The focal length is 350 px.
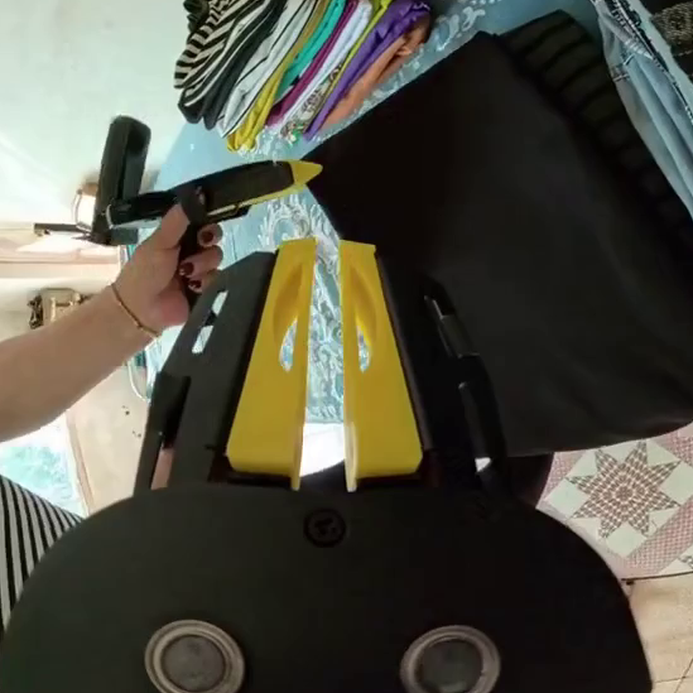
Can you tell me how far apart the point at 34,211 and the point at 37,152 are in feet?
2.301

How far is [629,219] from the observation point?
0.237 metres

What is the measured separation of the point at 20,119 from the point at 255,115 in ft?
4.158

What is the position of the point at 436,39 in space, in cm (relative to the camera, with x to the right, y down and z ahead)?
(14.4, -43.8, 37.8)

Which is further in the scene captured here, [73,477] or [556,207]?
[73,477]

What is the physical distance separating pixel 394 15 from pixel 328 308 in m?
0.492

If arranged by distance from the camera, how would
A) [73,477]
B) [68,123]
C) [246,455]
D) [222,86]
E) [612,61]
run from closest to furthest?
[246,455]
[612,61]
[222,86]
[68,123]
[73,477]

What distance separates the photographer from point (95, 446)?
12.016 ft

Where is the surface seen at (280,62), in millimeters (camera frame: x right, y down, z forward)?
(-90, -385, 374)

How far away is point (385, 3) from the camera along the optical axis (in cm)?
30.8

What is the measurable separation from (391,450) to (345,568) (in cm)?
2.6

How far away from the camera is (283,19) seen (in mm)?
307

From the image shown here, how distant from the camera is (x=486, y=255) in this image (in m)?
0.333

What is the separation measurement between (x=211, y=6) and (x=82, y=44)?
2.323 ft

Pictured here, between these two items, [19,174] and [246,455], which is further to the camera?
[19,174]

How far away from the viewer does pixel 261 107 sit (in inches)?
18.37

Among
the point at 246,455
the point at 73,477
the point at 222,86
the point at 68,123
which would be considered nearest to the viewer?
the point at 246,455

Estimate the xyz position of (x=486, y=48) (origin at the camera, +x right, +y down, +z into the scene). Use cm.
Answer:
(15.9, -30.2, 26.7)

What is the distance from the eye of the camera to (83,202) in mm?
1517

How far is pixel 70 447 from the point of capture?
3433 millimetres

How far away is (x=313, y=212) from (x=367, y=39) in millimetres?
341

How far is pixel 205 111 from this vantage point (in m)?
0.475
